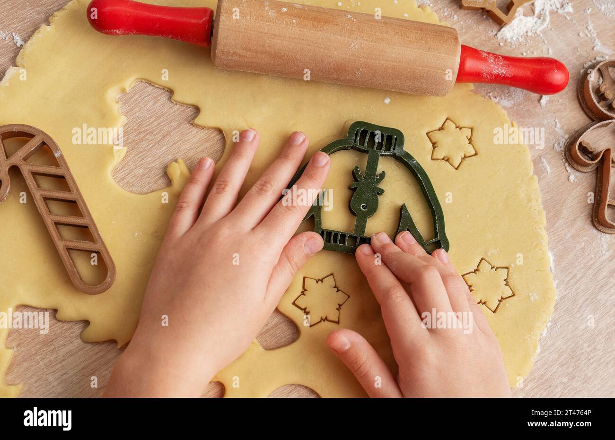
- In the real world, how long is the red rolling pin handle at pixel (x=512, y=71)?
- Tip to tip, the red rolling pin handle at pixel (x=512, y=71) measures about 6.2 cm.
